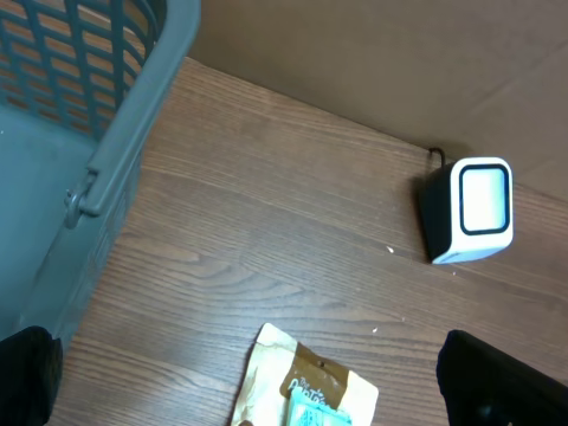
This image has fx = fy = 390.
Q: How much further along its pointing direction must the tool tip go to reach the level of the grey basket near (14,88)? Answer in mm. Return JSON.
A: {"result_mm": 331}
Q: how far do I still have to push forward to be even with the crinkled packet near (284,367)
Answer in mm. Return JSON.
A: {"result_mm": 230}
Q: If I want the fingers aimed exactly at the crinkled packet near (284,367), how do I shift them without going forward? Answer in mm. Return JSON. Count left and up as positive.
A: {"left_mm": -47, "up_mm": -260}
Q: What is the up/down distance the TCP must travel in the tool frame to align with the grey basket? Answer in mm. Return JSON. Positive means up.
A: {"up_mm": 17}
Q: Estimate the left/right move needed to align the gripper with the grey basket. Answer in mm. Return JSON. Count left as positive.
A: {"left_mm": 229}
